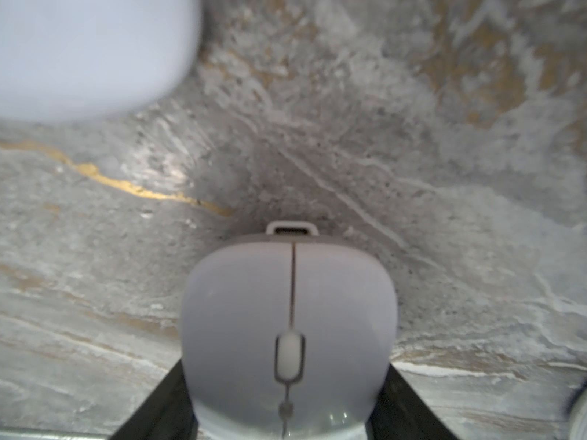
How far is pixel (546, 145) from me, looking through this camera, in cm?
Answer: 6.4 cm
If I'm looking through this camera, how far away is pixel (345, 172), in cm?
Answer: 6.4 cm
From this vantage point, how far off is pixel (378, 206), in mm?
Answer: 70 mm
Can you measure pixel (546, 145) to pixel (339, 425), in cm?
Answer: 8.9 cm
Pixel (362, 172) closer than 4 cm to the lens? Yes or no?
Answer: No
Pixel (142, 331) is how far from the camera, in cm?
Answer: 9.1 cm
